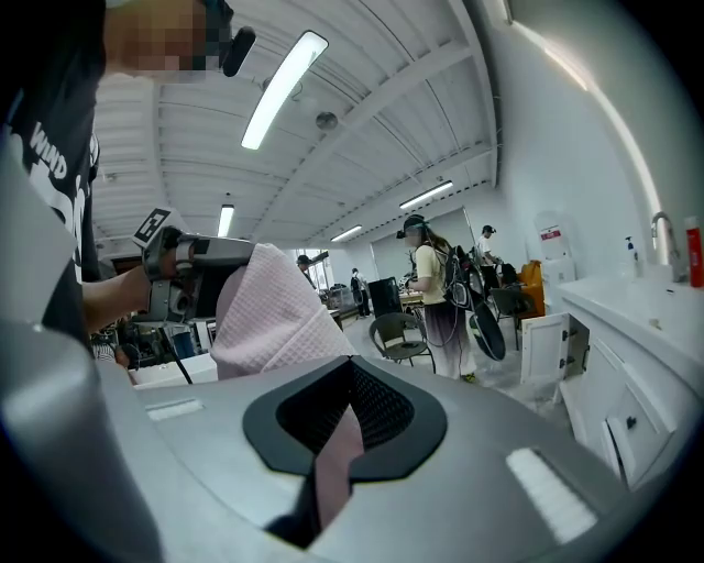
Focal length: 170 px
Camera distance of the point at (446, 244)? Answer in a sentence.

From the viewpoint of this photo, the point at (446, 244) is 1192 millimetres away.

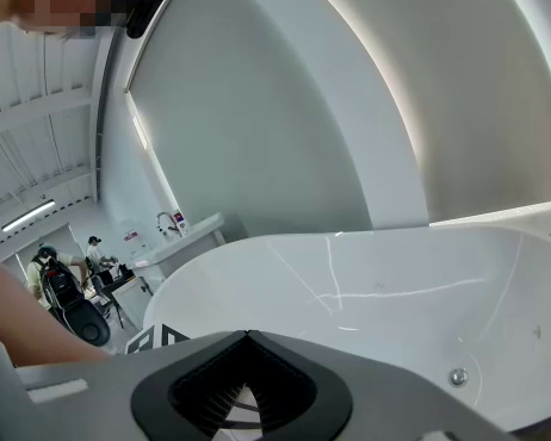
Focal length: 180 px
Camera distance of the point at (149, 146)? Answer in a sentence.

From the viewpoint of this photo, the point at (149, 146) is 1508 millimetres away.

